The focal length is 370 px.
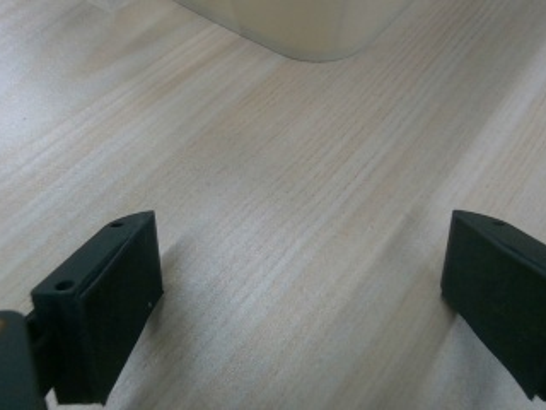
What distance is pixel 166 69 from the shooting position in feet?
0.459

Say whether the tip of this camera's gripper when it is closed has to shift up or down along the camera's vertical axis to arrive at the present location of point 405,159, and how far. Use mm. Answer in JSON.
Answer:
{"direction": "up", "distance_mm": 23}

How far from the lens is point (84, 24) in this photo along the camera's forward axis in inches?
5.93

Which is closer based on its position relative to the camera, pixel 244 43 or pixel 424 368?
pixel 424 368

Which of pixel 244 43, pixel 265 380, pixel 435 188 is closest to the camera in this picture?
pixel 265 380

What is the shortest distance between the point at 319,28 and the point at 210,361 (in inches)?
4.45

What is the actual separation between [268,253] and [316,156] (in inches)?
1.46

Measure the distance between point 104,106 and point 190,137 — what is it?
0.034m

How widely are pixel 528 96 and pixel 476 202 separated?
2.09 inches

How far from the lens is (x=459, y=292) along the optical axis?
8.5 cm

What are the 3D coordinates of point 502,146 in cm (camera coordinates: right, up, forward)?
(7.8, 2.0, 12.5)

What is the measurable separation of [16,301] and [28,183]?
1.49 inches

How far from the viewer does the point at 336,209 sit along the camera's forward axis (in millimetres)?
114

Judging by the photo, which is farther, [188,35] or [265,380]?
[188,35]

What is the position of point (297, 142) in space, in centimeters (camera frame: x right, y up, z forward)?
(0.8, 2.1, 12.5)

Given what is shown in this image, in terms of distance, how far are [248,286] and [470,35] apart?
135 millimetres

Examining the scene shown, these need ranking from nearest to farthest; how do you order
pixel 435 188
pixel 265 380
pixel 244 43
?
pixel 265 380, pixel 435 188, pixel 244 43

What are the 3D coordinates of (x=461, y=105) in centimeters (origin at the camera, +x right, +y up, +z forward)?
(6.8, 3.6, 13.3)

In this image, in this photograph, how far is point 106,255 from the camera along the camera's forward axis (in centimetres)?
6.8

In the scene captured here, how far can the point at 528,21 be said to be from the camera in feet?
0.505

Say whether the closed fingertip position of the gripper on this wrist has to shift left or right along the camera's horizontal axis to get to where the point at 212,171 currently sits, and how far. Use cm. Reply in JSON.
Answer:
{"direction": "left", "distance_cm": 2.9}

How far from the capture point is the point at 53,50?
0.472 ft

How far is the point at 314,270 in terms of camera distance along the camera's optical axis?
0.105 m

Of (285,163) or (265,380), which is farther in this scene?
(285,163)

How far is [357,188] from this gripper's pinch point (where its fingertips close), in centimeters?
2.2

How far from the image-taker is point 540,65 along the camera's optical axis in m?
0.142

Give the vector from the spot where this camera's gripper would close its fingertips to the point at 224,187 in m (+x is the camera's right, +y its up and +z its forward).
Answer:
(-0.025, 0.013, 0.004)
